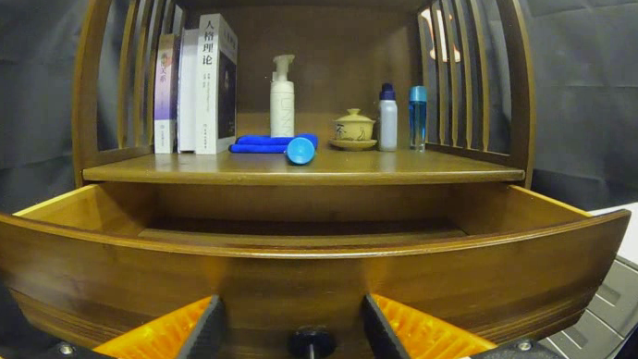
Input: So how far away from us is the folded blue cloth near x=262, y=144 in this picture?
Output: 19.0in.
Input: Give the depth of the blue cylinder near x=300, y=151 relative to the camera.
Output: 13.1in.
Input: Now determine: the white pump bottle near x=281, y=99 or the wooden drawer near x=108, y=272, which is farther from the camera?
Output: The white pump bottle.
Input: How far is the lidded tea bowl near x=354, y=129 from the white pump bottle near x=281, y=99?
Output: 5.6in.
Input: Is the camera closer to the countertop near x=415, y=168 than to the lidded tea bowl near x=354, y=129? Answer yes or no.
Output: Yes.
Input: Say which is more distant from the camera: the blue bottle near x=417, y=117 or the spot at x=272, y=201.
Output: The blue bottle near x=417, y=117.
